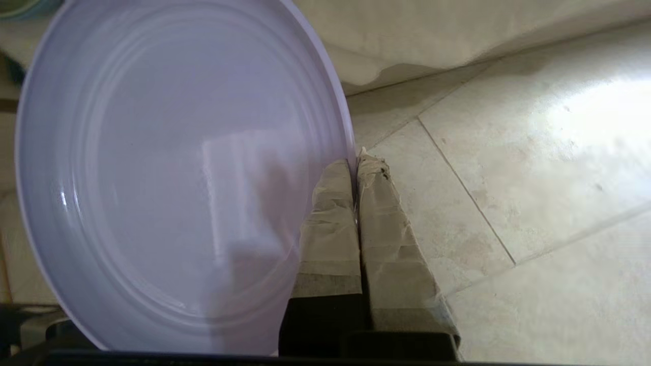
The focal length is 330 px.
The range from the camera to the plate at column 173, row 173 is 188 mm.
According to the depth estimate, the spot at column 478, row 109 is 591 mm from the camera.
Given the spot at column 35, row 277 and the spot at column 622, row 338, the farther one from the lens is the spot at column 35, row 277.
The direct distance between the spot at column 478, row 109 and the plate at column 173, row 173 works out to 559 mm.
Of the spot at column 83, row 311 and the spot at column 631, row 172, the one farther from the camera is the spot at column 631, row 172.
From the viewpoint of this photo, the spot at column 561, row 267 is 564 mm away.
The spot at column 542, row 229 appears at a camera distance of 570 mm.
